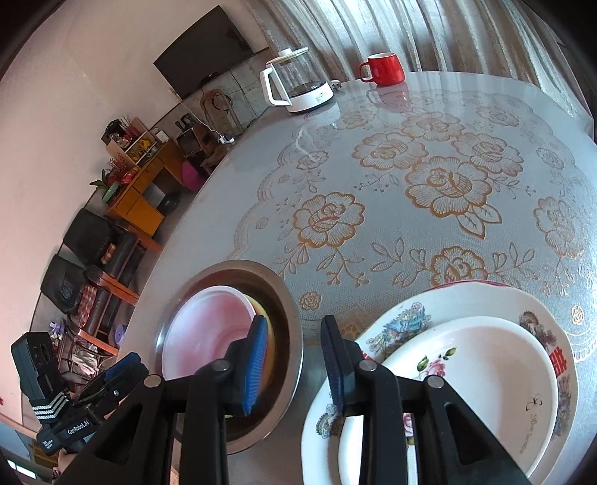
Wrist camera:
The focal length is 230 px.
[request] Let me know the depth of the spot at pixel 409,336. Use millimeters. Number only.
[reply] 126
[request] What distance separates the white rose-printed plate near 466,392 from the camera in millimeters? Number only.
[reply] 100
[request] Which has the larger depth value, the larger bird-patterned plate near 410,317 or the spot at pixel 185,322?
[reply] spot at pixel 185,322
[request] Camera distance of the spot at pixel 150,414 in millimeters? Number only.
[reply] 48
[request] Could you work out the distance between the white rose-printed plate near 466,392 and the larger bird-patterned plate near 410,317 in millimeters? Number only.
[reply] 72
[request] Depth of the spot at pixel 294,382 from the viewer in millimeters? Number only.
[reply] 125
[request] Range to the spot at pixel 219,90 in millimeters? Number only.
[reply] 1622
